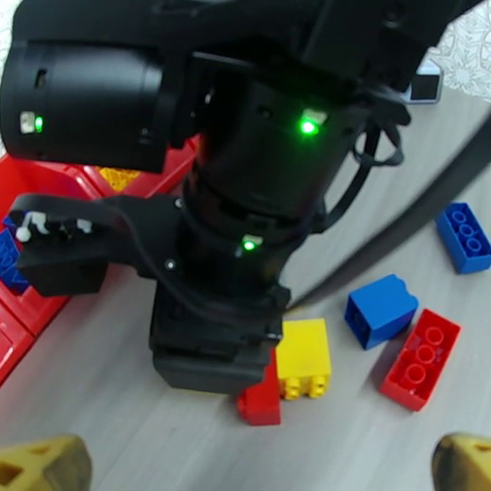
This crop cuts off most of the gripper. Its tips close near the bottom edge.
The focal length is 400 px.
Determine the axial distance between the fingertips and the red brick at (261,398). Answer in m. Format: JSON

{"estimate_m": 0.105}

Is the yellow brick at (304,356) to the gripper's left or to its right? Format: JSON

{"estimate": "right"}

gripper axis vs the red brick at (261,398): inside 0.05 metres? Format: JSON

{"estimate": false}

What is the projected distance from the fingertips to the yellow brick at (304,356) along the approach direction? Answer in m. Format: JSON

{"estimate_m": 0.127}

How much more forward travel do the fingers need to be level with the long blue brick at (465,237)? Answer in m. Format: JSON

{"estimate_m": 0.214}

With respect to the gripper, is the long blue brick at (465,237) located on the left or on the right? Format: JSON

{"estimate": "right"}

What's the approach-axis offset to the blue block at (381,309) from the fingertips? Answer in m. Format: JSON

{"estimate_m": 0.152}

